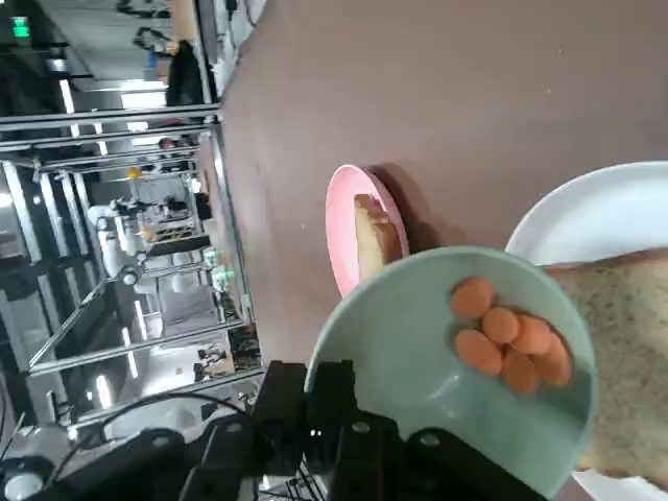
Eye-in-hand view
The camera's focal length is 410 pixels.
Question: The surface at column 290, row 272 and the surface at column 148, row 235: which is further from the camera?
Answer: The surface at column 148, row 235.

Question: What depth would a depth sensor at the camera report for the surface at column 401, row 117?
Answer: 0.37m.

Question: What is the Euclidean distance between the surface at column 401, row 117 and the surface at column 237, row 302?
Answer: 2.52m.

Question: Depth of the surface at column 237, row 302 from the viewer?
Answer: 2.74m.

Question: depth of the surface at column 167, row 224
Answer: 4.58m.

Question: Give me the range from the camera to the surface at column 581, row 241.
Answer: 0.22m.

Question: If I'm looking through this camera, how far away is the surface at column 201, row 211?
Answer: 3.76m.

